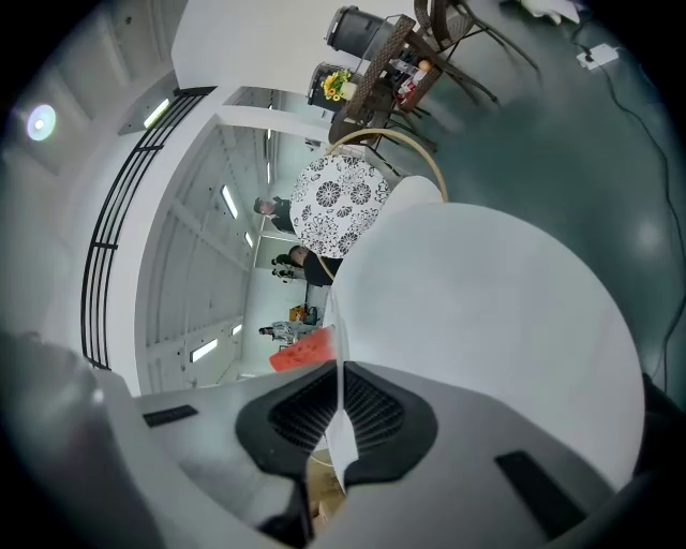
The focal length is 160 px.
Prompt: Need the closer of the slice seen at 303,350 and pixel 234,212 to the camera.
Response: slice seen at 303,350

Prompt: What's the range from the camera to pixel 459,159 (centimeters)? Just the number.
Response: 66.2

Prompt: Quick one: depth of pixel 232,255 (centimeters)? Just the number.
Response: 362.8

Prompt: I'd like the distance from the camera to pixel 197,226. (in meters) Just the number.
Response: 1.980

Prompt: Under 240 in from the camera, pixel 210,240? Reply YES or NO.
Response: YES

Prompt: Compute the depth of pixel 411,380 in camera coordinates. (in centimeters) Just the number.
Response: 7.4

